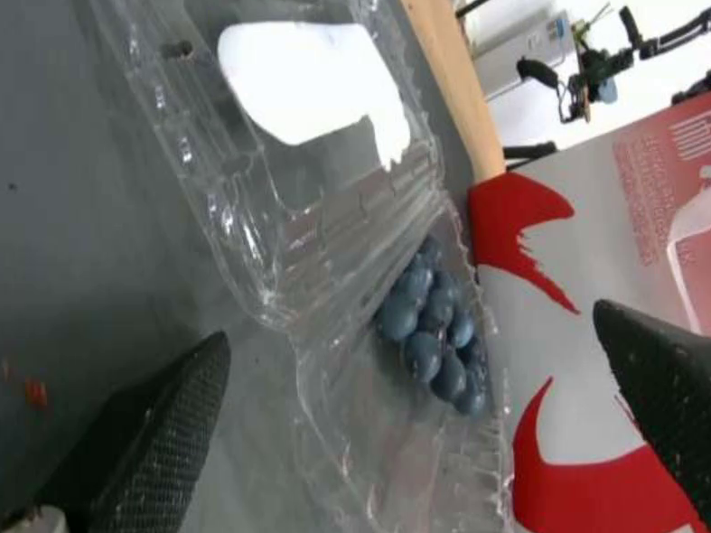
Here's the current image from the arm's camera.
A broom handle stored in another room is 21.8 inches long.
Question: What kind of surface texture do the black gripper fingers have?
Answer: A fine grid-like, bumpy texture

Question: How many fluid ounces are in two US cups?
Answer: 16 fluid ounces

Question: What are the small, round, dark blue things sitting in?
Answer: A clear plastic container

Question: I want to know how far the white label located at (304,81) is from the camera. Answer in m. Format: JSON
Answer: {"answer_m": 0.218}

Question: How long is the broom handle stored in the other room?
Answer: 21.8 inches

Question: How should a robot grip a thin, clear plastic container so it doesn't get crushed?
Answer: Gently, with light force

